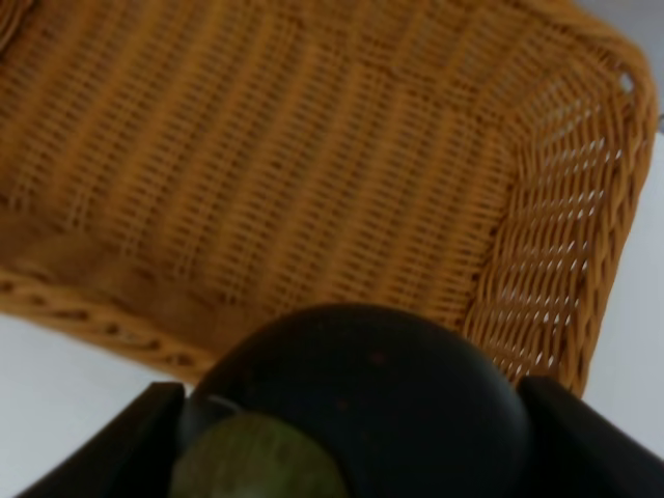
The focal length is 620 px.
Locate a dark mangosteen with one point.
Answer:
[384, 398]

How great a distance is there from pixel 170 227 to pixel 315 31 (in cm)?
12.6

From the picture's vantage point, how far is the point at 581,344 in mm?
252

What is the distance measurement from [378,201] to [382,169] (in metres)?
0.02

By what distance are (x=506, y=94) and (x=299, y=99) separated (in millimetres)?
107

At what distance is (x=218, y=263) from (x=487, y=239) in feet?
0.46

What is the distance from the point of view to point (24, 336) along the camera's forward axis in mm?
275

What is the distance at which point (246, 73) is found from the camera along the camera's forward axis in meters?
0.32

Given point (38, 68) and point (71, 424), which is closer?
point (71, 424)

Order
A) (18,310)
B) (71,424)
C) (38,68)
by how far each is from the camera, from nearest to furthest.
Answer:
(71,424)
(18,310)
(38,68)

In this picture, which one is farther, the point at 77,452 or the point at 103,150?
the point at 103,150

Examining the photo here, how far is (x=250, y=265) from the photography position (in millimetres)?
300

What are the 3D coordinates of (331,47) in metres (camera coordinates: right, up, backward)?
(-0.001, 0.107, -0.326)

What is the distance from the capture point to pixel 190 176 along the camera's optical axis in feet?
0.99

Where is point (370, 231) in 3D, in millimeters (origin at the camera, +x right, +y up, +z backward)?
(20, 11, -319)

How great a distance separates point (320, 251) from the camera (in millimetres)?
310

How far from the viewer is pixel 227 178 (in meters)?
0.30

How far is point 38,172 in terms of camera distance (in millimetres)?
284
